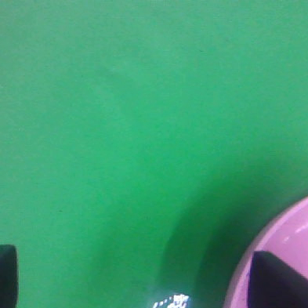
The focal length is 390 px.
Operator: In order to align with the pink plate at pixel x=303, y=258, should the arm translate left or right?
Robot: Right, judging by the image.
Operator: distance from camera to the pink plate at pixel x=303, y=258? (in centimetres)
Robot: Estimated at 25.2 cm.
